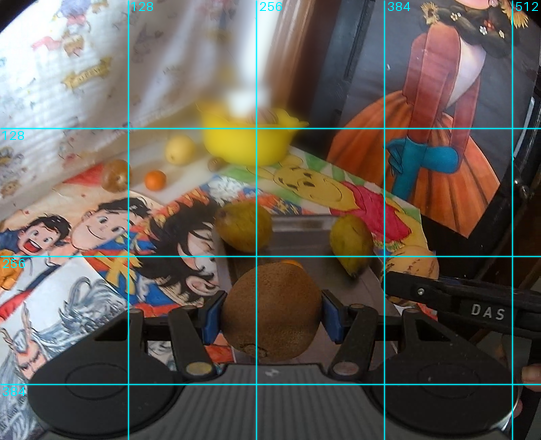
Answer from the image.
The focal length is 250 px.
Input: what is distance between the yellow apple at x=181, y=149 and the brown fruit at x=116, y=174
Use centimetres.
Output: 13.0
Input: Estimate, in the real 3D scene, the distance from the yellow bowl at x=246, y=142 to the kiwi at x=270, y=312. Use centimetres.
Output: 35.0
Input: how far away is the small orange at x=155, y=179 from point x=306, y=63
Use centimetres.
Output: 48.8
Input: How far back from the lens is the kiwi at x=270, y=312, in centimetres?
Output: 10.8
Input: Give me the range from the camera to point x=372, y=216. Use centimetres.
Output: 42.3
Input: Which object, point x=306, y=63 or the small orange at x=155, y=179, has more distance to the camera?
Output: point x=306, y=63
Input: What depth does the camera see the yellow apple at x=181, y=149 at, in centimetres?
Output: 38.9
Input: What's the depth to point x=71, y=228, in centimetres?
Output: 23.3
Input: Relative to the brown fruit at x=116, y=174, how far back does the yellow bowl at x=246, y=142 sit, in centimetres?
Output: 10.9
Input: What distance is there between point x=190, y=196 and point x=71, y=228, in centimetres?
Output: 17.2
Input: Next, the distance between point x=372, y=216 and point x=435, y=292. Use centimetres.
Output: 30.9
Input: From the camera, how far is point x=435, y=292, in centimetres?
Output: 13.1
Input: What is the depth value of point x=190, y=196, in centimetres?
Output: 34.0
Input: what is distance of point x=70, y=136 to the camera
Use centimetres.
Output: 21.4
